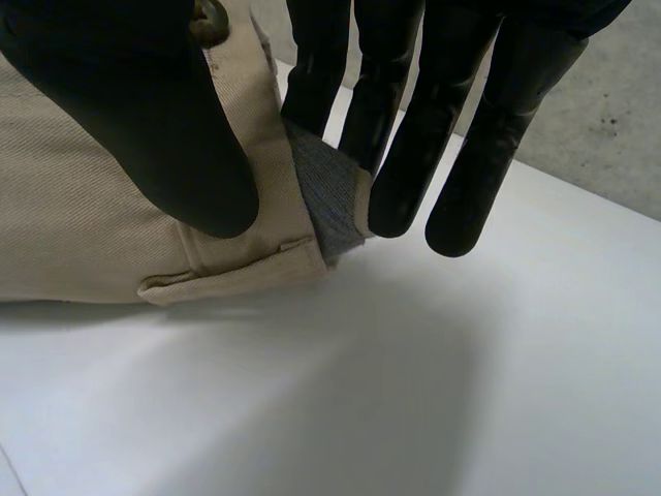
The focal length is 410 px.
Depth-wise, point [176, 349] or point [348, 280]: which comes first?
point [176, 349]
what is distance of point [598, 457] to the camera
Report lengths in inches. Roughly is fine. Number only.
9
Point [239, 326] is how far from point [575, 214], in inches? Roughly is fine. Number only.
15
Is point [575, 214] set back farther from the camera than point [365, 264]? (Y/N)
Y
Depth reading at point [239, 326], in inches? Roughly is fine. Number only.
11
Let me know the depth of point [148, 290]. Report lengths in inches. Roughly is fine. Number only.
9
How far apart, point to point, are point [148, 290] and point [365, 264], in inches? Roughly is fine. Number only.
7
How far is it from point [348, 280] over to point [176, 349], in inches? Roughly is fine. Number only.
5
